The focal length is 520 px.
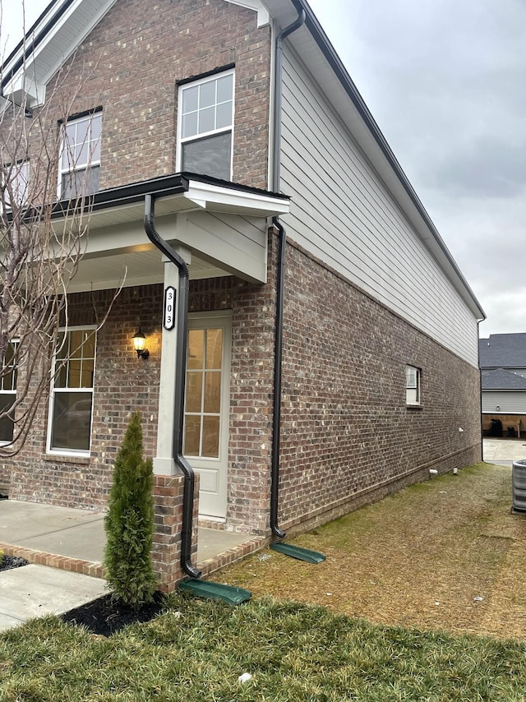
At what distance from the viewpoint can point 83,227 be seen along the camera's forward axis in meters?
4.84

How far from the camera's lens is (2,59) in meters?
3.70

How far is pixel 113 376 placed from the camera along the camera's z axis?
6.93 meters

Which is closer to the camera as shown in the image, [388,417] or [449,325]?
[388,417]

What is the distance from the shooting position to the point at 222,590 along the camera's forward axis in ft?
13.7

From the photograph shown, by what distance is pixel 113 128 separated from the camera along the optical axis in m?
7.41

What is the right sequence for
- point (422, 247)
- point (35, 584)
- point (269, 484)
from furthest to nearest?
1. point (422, 247)
2. point (269, 484)
3. point (35, 584)

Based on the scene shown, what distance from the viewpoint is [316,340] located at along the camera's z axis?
6.95 metres

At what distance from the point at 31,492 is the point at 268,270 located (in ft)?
15.4

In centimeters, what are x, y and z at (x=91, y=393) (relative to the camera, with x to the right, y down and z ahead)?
(-238, 59, 723)

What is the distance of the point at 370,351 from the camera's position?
29.9ft

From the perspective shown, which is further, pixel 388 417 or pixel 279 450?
pixel 388 417

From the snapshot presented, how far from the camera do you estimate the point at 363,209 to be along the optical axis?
9312mm

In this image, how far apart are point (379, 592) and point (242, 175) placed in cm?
463

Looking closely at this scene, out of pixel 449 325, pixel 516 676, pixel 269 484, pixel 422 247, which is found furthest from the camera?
pixel 449 325

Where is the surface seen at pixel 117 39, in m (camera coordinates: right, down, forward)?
(-2.11, -4.53, 7.57)

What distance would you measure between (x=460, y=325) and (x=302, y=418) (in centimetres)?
1405

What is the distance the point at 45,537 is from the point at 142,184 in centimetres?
384

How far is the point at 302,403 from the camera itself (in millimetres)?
6480

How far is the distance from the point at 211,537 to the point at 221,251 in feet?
9.84

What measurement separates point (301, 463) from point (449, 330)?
11.7 meters

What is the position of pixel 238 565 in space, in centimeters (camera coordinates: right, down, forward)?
(-23, 204, 495)

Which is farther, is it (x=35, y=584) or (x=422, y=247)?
(x=422, y=247)
